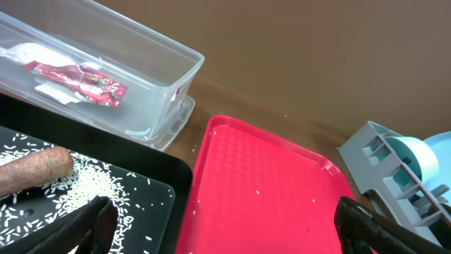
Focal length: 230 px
Is the red tray seen at 268,189 on the gripper's right or left side? Tell me briefly.
For the red tray seen at 268,189, it's right.
Estimate how far the brown sausage-shaped scrap seen at 41,166 sits to the left or right of the gripper tips. Tell me briefly.
Looks like 6.7 inches left.
whats the distance gripper tips -> the red snack wrapper seen at 99,88
Tell me briefly.
Around 10.6 inches, I'd say.
How much distance separates the camera from the brown sausage-shaped scrap seen at 41,166? Tell me briefly.
8.3 inches.
